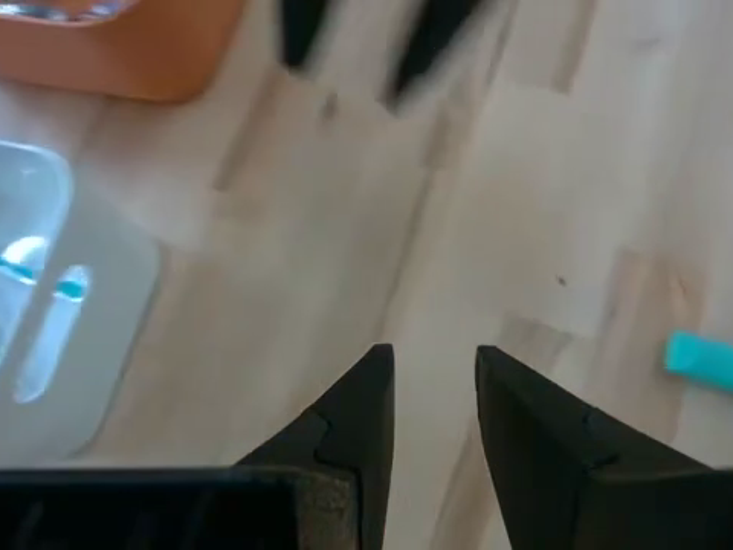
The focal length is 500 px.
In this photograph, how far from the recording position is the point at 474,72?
0.28 m

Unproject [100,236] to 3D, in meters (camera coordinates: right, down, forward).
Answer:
(-0.117, -0.017, 0.223)

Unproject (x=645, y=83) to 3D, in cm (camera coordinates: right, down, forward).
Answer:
(15.1, -10.4, 26.0)

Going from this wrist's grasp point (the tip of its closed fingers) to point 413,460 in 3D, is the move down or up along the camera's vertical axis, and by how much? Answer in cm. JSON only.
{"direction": "down", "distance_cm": 6.5}

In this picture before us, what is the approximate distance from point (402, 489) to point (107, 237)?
175mm

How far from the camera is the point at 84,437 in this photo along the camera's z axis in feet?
0.80

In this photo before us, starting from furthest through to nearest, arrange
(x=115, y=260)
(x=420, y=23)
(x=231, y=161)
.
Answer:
1. (x=231, y=161)
2. (x=115, y=260)
3. (x=420, y=23)

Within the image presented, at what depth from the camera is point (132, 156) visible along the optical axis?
30.0 centimetres

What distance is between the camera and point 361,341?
0.25 metres

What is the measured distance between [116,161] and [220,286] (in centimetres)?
10.8

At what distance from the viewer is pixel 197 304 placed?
0.27 m

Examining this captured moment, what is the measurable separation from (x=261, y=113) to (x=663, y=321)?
9.53 inches

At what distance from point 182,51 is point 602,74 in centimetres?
22.9

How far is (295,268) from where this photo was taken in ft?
0.86

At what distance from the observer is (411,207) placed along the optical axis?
0.26 m

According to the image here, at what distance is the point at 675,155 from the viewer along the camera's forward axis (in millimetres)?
246

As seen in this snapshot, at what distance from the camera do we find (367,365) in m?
0.09

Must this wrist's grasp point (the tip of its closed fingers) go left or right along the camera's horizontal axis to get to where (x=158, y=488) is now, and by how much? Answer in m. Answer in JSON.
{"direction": "left", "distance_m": 0.030}

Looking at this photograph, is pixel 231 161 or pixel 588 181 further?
pixel 231 161

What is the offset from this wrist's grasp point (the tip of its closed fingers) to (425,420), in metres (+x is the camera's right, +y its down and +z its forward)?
(0.012, 0.048, 0.121)

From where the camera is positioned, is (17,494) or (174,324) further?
(174,324)

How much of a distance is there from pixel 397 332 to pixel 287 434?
17.9cm

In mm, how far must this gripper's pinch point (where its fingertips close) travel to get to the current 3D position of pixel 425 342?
132

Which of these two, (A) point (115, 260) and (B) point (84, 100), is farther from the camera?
(B) point (84, 100)

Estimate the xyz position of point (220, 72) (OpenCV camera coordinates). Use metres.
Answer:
(-0.089, -0.124, 0.308)

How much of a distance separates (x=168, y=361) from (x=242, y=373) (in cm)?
4.1

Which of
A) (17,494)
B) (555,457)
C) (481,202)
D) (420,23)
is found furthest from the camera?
(481,202)
